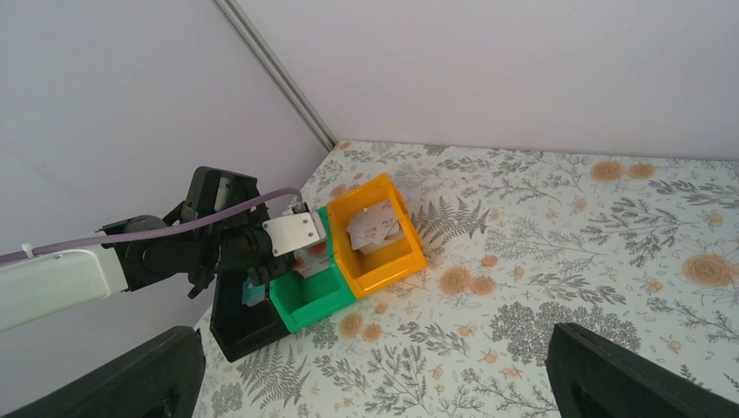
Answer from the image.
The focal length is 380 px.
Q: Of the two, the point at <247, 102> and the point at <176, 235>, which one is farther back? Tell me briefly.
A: the point at <247, 102>
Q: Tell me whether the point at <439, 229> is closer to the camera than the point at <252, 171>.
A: yes
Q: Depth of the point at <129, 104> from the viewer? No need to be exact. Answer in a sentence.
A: That's 65 centimeters.
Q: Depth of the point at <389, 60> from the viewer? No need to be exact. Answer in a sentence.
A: It's roughly 63 centimeters from the lens.
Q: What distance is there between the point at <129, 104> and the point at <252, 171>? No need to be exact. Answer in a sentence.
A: It comes to 26 centimeters.
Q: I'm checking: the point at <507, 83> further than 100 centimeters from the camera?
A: no
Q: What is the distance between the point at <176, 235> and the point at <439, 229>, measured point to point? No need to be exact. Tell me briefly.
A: roughly 38 centimeters
